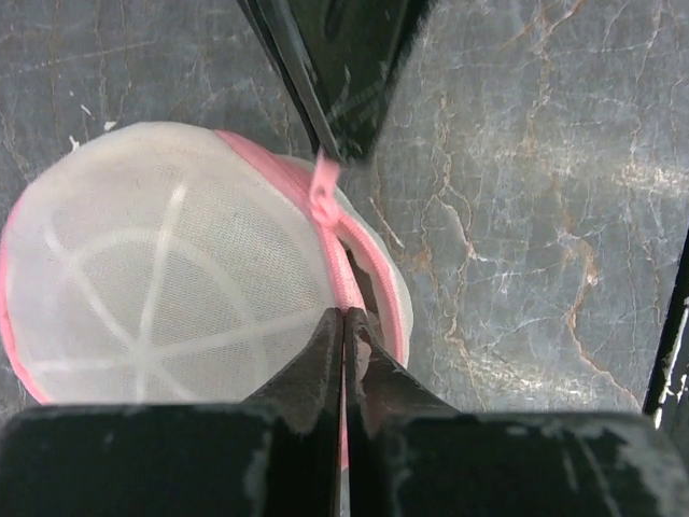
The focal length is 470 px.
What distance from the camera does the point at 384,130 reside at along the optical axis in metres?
0.26

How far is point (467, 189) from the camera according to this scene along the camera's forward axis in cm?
25.5

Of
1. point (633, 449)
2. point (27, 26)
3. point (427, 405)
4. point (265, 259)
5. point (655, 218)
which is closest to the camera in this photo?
point (633, 449)

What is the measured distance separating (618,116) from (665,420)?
0.547ft

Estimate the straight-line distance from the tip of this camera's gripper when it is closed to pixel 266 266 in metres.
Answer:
0.03

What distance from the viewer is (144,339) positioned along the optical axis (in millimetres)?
164

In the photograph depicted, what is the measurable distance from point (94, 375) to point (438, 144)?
19.8 centimetres

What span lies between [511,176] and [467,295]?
70 millimetres

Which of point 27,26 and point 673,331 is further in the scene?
point 27,26

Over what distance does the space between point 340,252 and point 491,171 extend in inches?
5.66

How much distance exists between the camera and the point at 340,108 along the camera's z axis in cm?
11.9

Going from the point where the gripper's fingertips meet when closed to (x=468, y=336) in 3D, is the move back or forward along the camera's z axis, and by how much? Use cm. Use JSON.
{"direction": "forward", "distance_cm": 11.0}

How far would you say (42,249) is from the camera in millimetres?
169

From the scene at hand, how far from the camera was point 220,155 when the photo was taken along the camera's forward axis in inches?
6.00

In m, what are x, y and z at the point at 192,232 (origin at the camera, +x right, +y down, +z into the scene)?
(-0.051, -0.009, 0.155)

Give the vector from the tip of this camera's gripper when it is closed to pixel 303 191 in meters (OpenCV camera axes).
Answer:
(-0.013, -0.040, -0.003)

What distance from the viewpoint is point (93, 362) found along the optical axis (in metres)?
0.17

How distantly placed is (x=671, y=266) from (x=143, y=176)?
10.30 inches

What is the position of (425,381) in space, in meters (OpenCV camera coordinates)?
(0.046, 0.070, 0.263)

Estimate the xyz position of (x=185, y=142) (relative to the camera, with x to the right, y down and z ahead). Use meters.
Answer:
(-0.053, -0.039, 0.156)

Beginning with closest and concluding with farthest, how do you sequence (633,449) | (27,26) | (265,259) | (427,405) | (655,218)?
(633,449) → (427,405) → (265,259) → (655,218) → (27,26)

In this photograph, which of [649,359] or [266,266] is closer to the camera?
[266,266]

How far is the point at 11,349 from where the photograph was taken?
0.589 feet

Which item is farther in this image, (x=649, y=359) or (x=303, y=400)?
(x=649, y=359)

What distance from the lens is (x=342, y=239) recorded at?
0.15 m

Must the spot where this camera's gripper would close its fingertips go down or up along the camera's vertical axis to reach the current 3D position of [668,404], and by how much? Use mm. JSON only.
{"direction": "down", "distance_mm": 61}

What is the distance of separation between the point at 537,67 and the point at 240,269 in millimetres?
199
